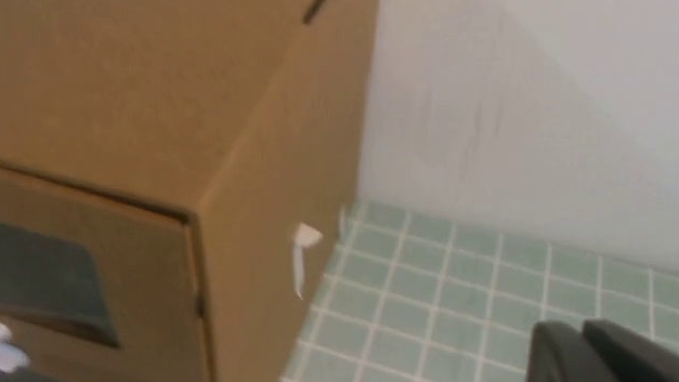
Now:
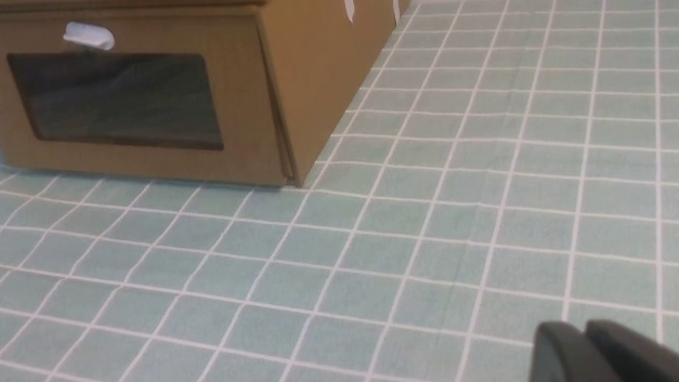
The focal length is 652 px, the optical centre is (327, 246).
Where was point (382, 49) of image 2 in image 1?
[325, 275]
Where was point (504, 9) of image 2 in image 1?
[450, 237]
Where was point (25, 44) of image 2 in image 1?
out of view
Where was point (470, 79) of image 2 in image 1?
[414, 351]
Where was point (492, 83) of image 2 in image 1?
[436, 364]
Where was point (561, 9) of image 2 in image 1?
[507, 253]
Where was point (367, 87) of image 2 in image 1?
[307, 338]
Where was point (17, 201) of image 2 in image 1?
out of view
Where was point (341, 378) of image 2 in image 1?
out of view
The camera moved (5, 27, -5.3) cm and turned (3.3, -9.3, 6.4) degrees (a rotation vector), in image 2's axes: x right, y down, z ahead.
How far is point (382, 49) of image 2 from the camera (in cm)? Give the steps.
Match in image 1: (325, 275)
Lens distortion: small
Corrected for the turn = (325, 275) rotated by (-3.3, 9.3, -6.4) degrees = (437, 307)
Shift in y = 307 - 49 = 258 px
Pixels from centre = 307 - 246 = 61 px
Depth = (focal length × move down - pixels from centre × move ahead) / shift = (652 × 27 - 61 × (-5.3)) / 258 = (17604 - (-323.3)) / 258 = 17927.3 / 258 = 69.5 cm
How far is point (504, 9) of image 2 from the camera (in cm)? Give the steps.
Match in image 1: (450, 237)
Lens distortion: small
Corrected for the turn = (450, 237) rotated by (-3.3, 9.3, -6.4) degrees = (564, 255)
Shift in y = 255 - 9 = 246 px
Pixels from centre = 255 - 246 = 9 px
Depth = (focal length × move down - pixels from centre × move ahead) / shift = (652 × 27 - 9 × (-5.3)) / 246 = (17604 - (-47.7)) / 246 = 17651.7 / 246 = 71.8 cm
